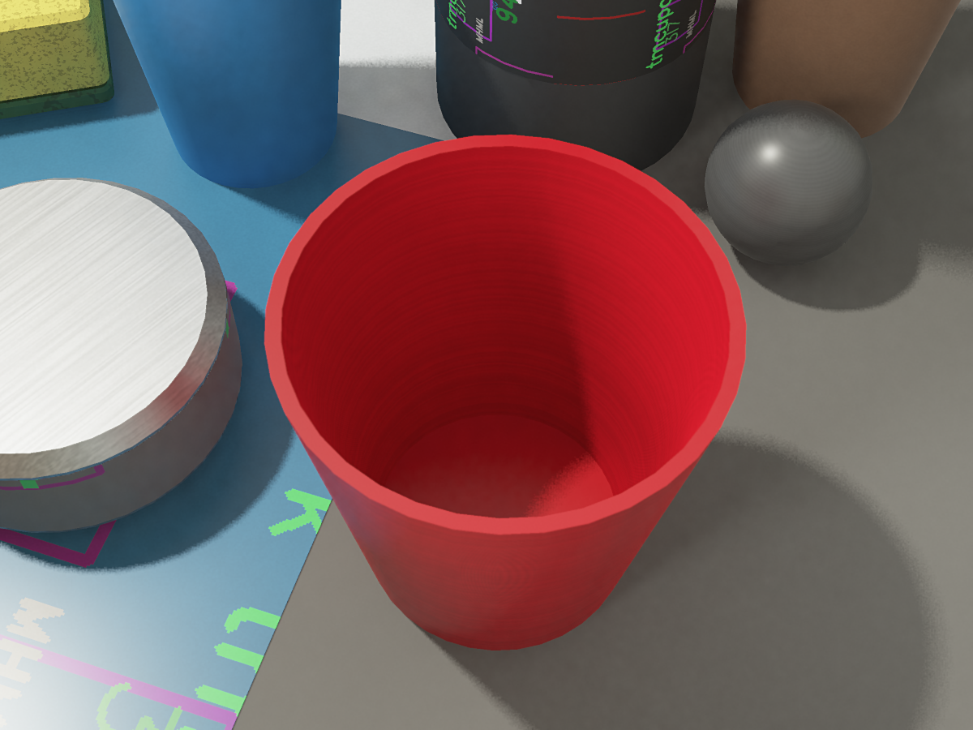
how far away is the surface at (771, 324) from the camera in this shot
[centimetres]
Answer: I'd estimate 37.2 cm.
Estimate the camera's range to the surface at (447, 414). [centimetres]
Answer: The depth is 34.7 cm.
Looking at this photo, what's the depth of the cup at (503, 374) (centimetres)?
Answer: Roughly 34.0 cm from the viewpoint.
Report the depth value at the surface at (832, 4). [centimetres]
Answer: Estimated at 35.7 cm.
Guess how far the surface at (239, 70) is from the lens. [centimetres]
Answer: That's 34.9 cm.
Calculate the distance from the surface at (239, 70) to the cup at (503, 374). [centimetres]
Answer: Estimated: 9.9 cm.
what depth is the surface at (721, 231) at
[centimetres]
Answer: Roughly 37.0 cm from the viewpoint.
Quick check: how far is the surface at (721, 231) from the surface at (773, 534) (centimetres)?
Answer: Somewhere around 8.1 cm.
